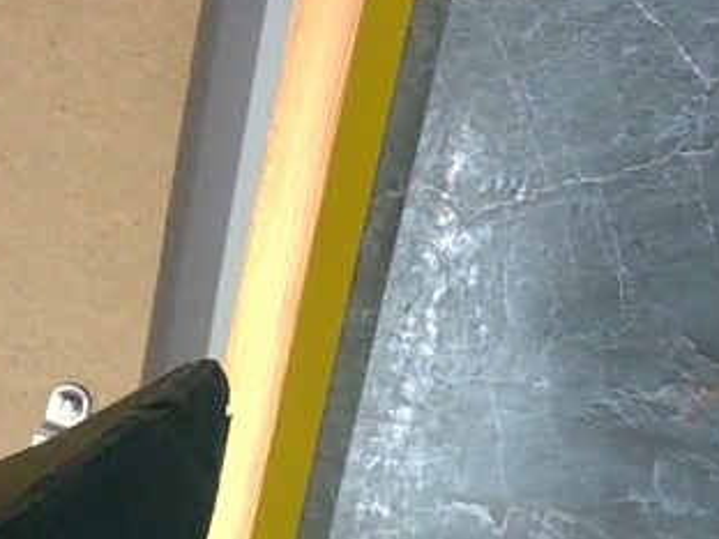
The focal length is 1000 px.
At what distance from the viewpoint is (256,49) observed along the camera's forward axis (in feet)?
0.731

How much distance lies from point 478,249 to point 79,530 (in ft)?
0.378

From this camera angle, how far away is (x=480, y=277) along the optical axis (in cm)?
20.2

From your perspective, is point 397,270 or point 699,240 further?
point 397,270

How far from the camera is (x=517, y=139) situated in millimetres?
195

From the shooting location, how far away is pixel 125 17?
233 millimetres

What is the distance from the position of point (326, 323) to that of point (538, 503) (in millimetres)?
58

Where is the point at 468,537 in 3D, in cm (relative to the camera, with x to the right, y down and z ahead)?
(2.4, 5.7, 20.9)

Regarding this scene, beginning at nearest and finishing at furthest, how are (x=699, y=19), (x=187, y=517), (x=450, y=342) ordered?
(x=187, y=517), (x=699, y=19), (x=450, y=342)

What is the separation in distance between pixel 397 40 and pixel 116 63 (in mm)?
70

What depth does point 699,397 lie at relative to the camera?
0.600ft

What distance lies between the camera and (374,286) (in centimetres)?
21.4

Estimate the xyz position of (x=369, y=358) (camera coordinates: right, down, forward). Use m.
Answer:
(0.003, 0.019, 0.217)

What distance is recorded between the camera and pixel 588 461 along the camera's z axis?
0.639 feet

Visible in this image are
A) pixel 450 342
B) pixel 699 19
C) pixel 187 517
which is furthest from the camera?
pixel 450 342

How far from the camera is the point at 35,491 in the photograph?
0.098 metres

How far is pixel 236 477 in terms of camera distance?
22.1 cm

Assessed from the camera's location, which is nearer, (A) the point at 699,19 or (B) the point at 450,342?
(A) the point at 699,19

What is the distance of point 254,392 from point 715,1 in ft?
0.401

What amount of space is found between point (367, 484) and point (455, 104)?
8.5 cm

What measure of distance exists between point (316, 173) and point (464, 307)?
0.040 m

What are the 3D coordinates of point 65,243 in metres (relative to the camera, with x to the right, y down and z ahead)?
(-0.069, -0.006, 0.252)
